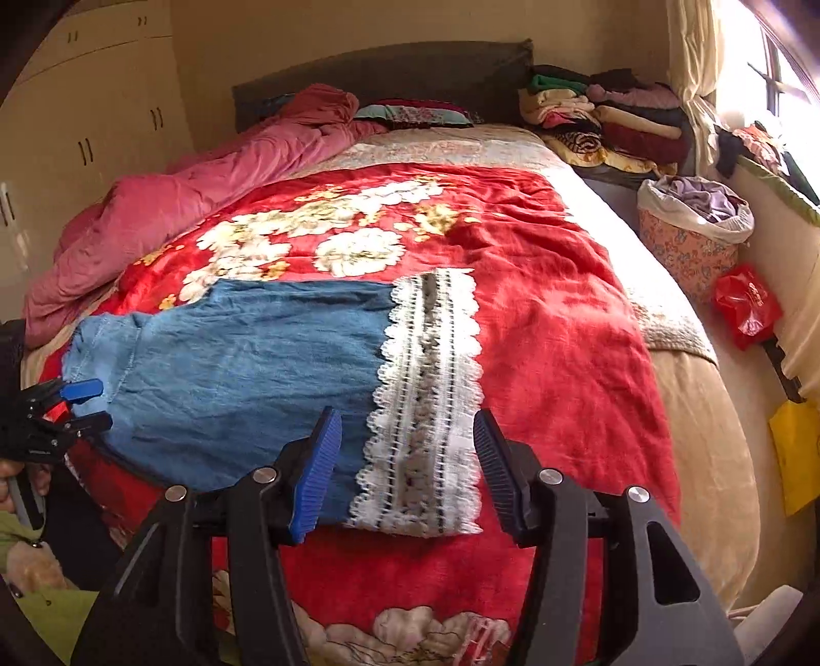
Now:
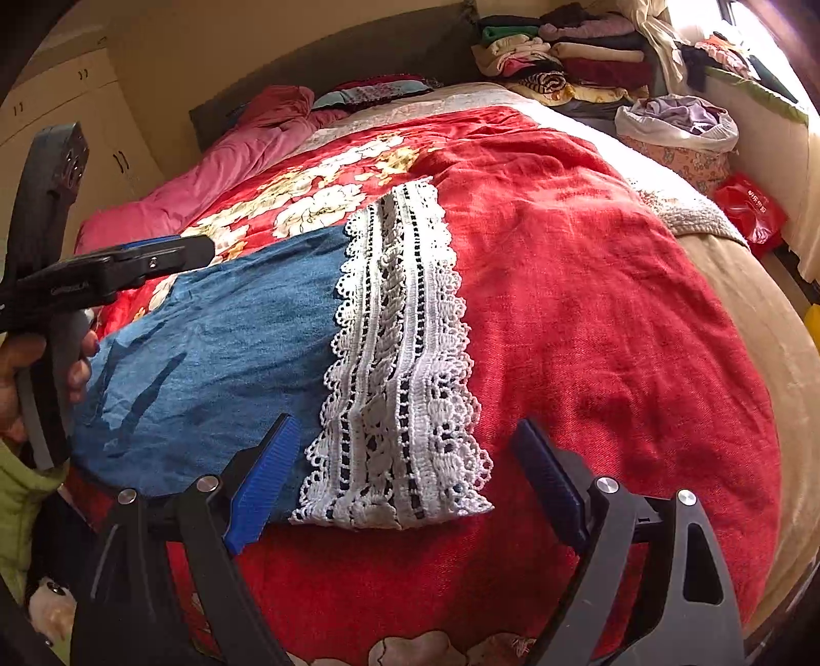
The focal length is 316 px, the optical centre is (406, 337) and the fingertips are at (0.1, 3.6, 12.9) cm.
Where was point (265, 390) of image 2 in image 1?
[310, 411]
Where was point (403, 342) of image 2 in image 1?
[437, 414]
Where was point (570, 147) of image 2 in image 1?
[587, 254]
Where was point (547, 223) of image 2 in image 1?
[550, 330]
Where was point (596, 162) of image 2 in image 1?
[605, 272]
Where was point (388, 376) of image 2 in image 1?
[427, 440]
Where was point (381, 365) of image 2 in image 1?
[420, 428]
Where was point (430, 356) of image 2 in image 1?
[456, 430]
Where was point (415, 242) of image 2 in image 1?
[451, 330]
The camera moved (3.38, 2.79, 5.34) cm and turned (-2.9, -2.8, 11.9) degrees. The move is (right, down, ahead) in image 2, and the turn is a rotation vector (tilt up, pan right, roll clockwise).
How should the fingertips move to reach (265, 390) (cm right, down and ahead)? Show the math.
Match in image 1: (310, 411)
Lens distortion: too large to triangulate
Depth ≈ 15.0 cm
Right of the camera ≈ -7.3 cm
Down from the camera ≈ 2.7 cm
Offset = (right, down, depth) - fingertips = (-7.3, 2.7, 15.0) - (0.1, 3.6, 12.9) = (-7.4, -0.9, 2.1) cm
Between the fingers? no
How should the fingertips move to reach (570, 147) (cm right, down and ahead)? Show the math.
Match in image 1: (587, 254)
Lens distortion: too large to triangulate
Depth ≈ 21.0 cm
Right of the camera ≈ 14.2 cm
Down from the camera ≈ -16.5 cm
Offset = (right, down, depth) - fingertips = (14.2, -16.5, 21.0) - (0.1, 3.6, 12.9) = (14.1, -20.1, 8.1) cm
Between the fingers? no
